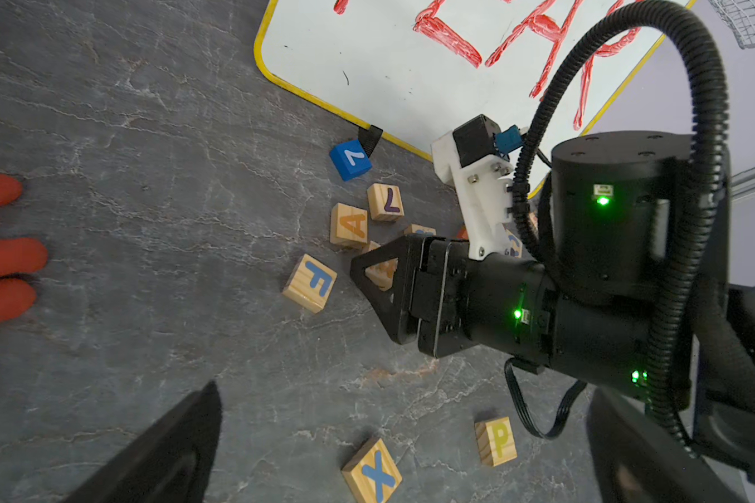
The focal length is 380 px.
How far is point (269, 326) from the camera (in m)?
0.268
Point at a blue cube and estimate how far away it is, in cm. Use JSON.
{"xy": [349, 156], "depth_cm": 35.6}
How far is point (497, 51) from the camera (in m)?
0.365
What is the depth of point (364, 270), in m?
0.260
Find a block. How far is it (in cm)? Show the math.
Pixel: (371, 474)
Edge pixels: (351, 490), (395, 465)
Apparent span = sqrt((395 - 351)^2 + (490 - 465)^2) = 51 px
Physical span: about 3.3 cm
Depth = focal length * physical span / apparent span = 380 * 3.3 / 51 = 24.6 cm
